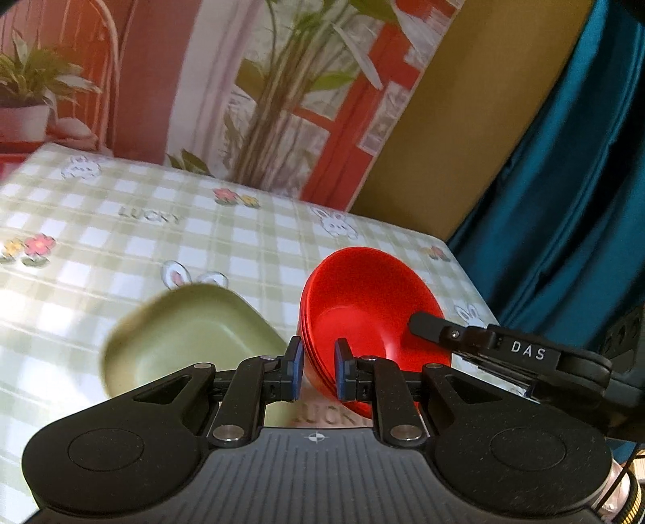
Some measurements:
line length the bench at pixel x=262, y=250 to the green plates at pixel x=190, y=335: 190 mm
depth of the green plates at pixel x=190, y=335: 236 mm
farther from viewpoint the surface at x=350, y=396 vs the red bowls at pixel x=373, y=306: the red bowls at pixel x=373, y=306
the bench at pixel x=262, y=250 depth estimate: 403 mm
depth reading for the surface at x=221, y=193: 466 mm
the surface at x=84, y=132 z-depth: 391 mm
